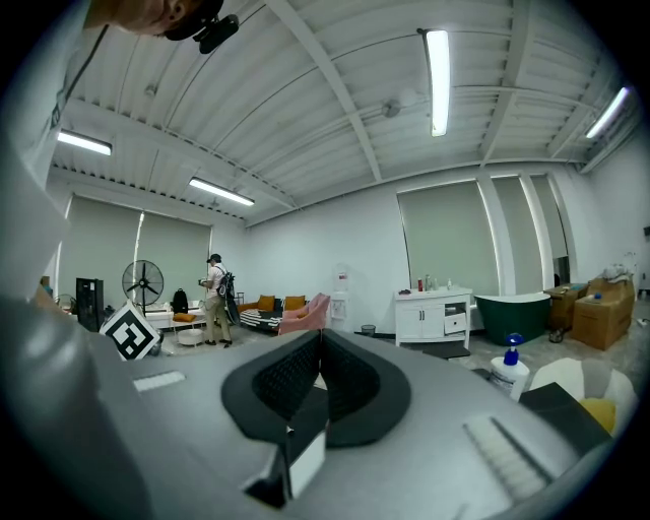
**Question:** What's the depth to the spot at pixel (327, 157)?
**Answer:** 2.03 meters

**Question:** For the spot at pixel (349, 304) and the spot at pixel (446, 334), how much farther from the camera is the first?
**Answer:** 0.89 meters

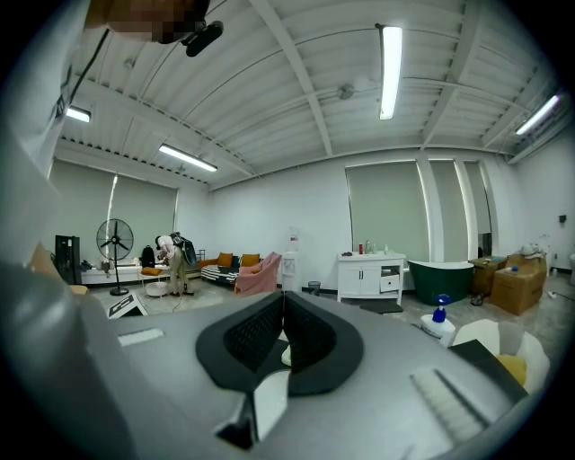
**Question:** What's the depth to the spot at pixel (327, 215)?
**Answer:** 2.46 meters

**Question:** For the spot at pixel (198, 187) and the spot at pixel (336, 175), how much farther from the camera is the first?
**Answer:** 1.14 meters

